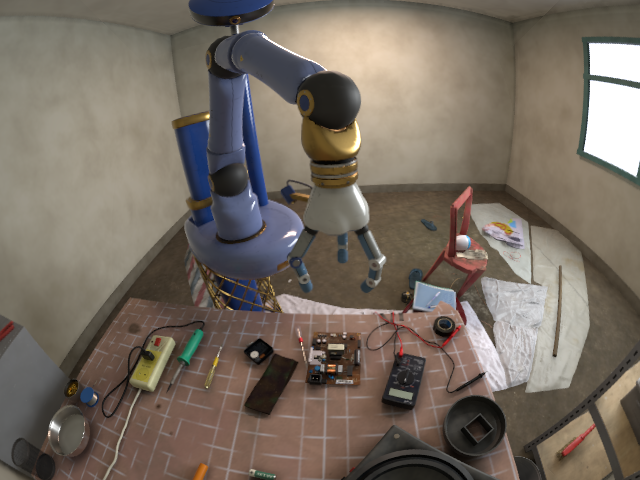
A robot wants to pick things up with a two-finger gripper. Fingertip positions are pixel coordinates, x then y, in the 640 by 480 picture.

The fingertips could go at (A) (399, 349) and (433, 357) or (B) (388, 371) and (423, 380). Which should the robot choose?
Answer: B

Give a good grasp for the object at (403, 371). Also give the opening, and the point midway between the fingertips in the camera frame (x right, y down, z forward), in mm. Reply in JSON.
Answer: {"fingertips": [[385, 374], [424, 384]], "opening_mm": 89, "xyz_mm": [182, 300, 497]}

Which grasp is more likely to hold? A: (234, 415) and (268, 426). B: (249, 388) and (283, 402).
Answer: B

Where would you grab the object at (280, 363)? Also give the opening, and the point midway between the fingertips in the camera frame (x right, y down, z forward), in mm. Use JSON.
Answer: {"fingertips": [[254, 378], [288, 390]], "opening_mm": 85, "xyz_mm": [-109, 321, 521]}

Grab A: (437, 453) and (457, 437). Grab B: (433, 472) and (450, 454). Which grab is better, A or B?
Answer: A

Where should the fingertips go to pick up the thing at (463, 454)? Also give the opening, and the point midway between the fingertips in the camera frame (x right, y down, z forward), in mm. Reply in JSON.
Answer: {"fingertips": [[443, 457], [458, 440]], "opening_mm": 47, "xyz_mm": [244, 388, 342]}

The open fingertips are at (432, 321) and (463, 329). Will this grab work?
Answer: Yes

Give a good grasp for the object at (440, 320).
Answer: [[433, 320], [453, 342]]

